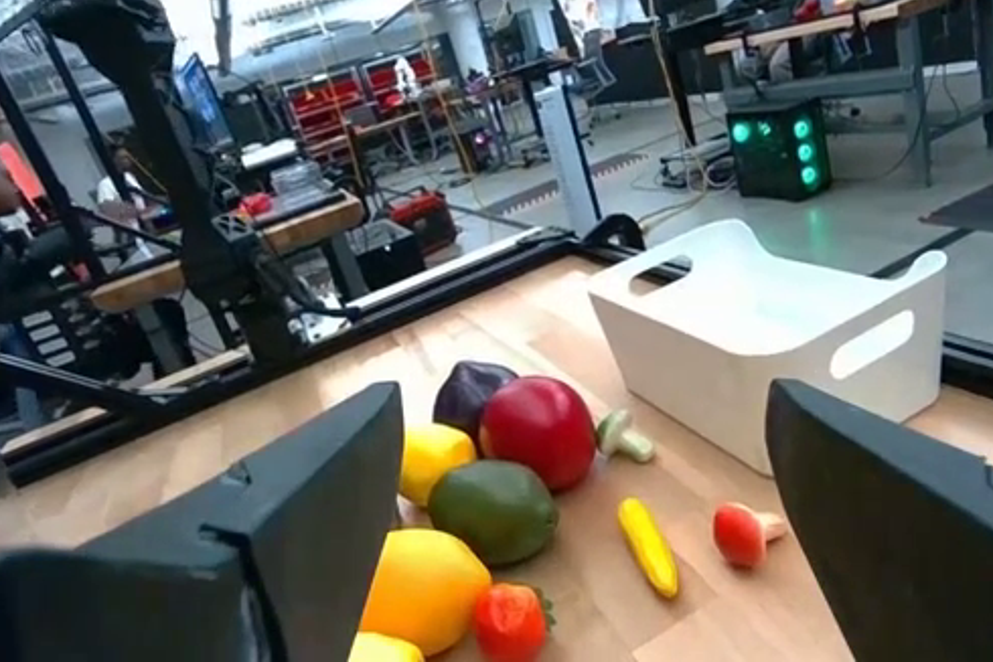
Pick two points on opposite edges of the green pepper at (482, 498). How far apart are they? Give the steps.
Actual span ≈ 6.4 cm
Opposite edges: (448, 472), (547, 546)
Span in pixels = √((547 - 448)² + (546 - 472)²) = 124 px
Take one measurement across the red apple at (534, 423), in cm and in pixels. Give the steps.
Actual span ≈ 7.0 cm
Opposite edges: (489, 398), (594, 456)
Span in pixels = √((594 - 489)² + (456 - 398)²) = 120 px
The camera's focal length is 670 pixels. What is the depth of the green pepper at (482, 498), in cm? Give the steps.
Distance from the camera = focal length × actual span / span in pixels = 670 × 6.4 / 124 = 34.6 cm
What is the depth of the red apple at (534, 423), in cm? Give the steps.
Distance from the camera = focal length × actual span / span in pixels = 670 × 7.0 / 120 = 39.1 cm
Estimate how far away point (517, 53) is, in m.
5.133
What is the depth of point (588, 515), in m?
0.363
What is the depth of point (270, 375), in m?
0.743
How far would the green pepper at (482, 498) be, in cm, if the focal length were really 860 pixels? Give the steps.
Distance from the camera = focal length × actual span / span in pixels = 860 × 6.4 / 124 = 44.4 cm
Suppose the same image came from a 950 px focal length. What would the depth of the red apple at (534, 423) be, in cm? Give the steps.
Distance from the camera = focal length × actual span / span in pixels = 950 × 7.0 / 120 = 55.4 cm
